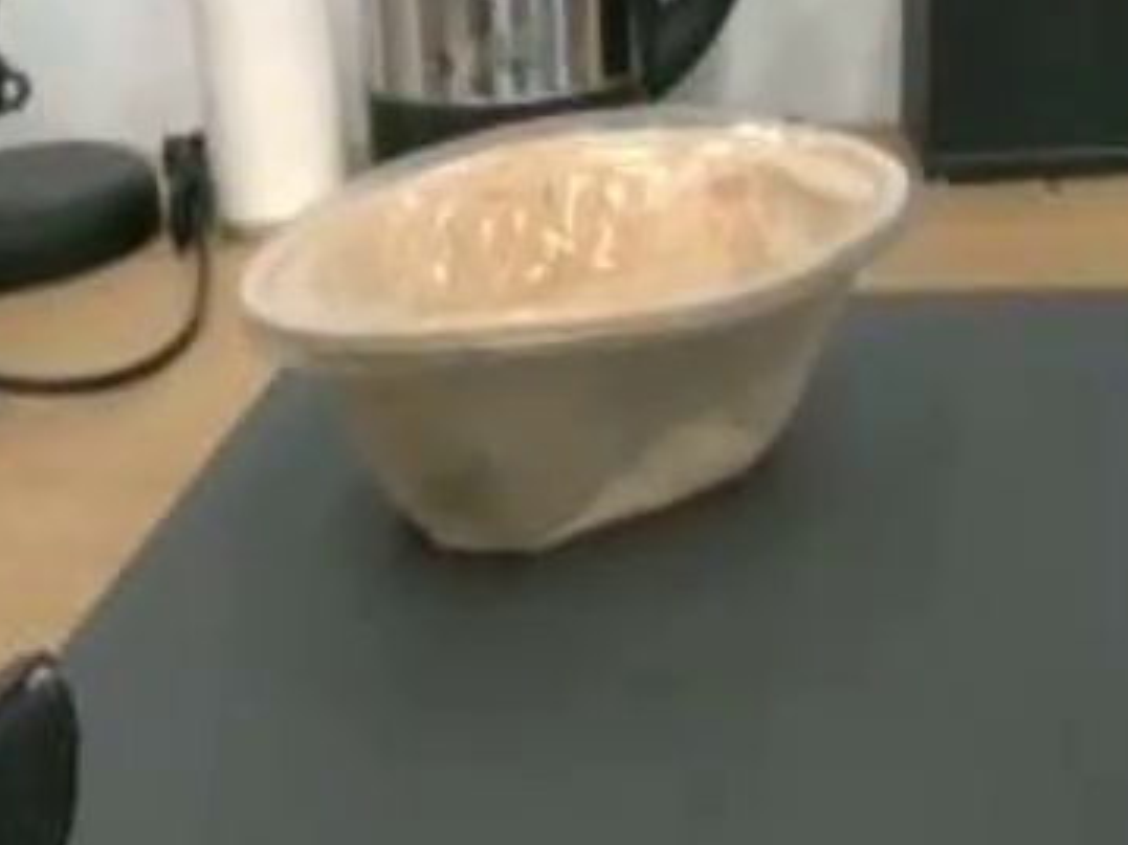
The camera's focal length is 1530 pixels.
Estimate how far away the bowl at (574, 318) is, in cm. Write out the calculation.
True size ~ 16.1 cm
Endpoints: (342, 401), (905, 201)
Size in pixels = sqrt((905 - 342)**2 + (401 - 201)**2) = 597 px
Distance from the camera = focal length * true size / size in pixels = 1530 * 16.1 / 597 = 41.3 cm
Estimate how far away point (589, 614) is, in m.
0.397
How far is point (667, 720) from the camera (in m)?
0.349
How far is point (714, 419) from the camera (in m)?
0.425
